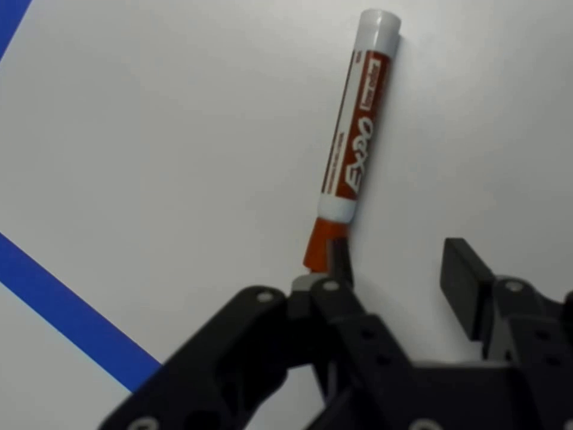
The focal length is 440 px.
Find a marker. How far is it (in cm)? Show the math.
Location: (376, 39)
Endpoints: (333, 138), (370, 146)
Span in the image = sqrt((370 - 333)**2 + (146 - 138)**2) = 38 px
Physical span ~ 1.7 cm
Depth = focal length * physical span / span in the image = 440 * 1.7 / 38 = 19.7 cm
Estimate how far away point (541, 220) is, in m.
0.189
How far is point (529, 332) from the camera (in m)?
0.097
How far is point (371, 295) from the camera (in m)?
0.205
